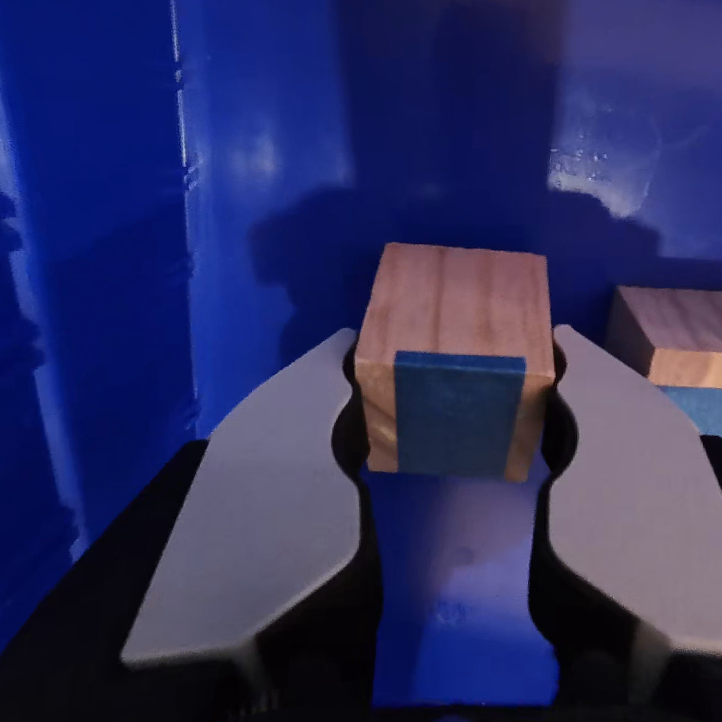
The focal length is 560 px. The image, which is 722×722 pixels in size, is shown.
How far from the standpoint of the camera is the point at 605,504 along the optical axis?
0.246 feet

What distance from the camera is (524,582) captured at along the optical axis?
192 millimetres

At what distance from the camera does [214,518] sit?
84mm

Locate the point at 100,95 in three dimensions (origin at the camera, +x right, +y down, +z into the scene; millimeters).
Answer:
(-47, -50, 118)

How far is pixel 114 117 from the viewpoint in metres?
0.12

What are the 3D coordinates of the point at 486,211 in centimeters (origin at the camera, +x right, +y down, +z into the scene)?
(3.3, -3.7, 13.6)

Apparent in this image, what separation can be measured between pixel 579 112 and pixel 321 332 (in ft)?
0.29

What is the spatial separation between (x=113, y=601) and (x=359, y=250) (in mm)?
99

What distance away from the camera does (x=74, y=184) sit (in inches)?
4.59

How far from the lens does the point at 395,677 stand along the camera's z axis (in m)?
0.23

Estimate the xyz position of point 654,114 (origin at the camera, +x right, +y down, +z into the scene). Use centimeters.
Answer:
(6.8, -5.6, 11.7)

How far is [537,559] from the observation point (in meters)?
0.07

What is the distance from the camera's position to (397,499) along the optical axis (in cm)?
18.5

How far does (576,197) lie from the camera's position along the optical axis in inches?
5.09
